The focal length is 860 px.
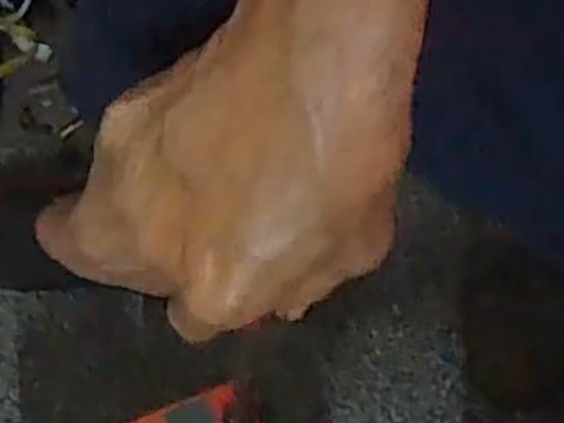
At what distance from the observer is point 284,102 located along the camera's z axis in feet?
0.741

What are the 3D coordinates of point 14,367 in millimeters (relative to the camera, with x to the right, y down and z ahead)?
(-204, 119, 631)

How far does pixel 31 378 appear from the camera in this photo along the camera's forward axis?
62.6 centimetres

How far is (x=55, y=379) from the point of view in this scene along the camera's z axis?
62.3 cm

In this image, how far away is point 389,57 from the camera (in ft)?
0.725

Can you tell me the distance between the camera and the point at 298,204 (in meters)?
0.232

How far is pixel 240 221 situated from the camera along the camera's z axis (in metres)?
0.233

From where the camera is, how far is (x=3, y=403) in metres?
0.618

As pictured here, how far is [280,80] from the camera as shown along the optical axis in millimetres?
225

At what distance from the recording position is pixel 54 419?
1.997 feet

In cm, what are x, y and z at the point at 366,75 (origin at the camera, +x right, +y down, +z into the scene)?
(2.1, -3.4, 22.1)
